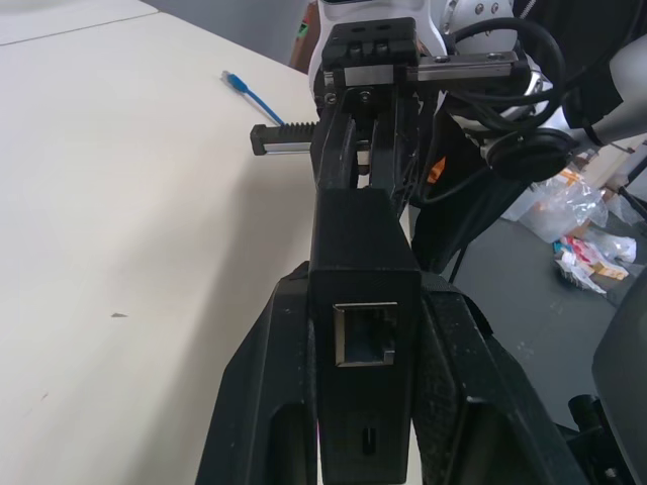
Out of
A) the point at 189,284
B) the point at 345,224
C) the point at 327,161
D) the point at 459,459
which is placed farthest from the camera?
the point at 189,284

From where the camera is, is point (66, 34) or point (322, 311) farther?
point (66, 34)

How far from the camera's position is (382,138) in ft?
0.462

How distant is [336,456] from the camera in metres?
0.082

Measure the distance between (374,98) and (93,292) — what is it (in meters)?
0.155

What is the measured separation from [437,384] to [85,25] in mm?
501

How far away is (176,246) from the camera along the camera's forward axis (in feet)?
0.751

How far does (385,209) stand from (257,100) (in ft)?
1.210

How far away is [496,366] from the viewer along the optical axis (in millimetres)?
61

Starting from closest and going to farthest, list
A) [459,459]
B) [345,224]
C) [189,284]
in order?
[459,459], [345,224], [189,284]

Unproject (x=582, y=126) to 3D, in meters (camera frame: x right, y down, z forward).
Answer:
(0.206, -0.094, 0.314)

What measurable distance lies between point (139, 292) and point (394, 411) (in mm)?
159

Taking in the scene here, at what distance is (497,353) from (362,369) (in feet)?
0.080

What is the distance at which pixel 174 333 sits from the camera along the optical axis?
186 millimetres

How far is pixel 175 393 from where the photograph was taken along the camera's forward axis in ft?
0.536

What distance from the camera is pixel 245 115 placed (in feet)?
1.287

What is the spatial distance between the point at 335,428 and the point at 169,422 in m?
0.102

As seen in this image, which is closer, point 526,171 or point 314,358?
point 314,358

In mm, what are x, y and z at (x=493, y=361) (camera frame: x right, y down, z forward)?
(26, 18, 61)

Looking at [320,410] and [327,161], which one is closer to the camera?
[320,410]

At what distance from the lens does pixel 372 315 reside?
73 millimetres

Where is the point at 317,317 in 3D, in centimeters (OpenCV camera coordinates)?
(-0.1, 1.3, 7.2)

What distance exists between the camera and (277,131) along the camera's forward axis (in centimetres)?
21.1
